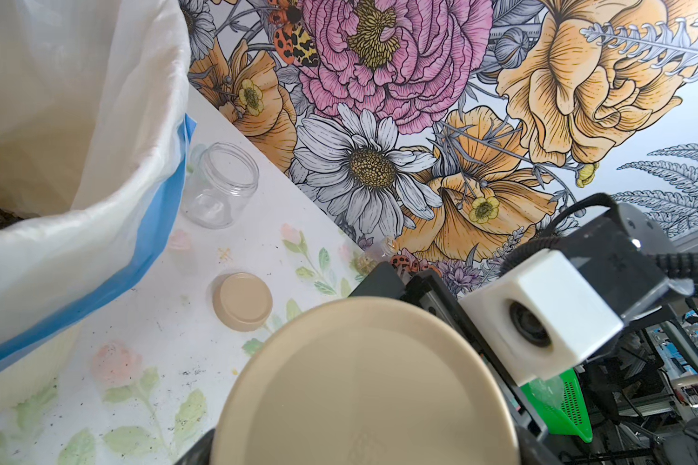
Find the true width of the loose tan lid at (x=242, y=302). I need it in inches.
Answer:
3.4
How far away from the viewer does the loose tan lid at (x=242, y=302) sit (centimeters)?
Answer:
45.8
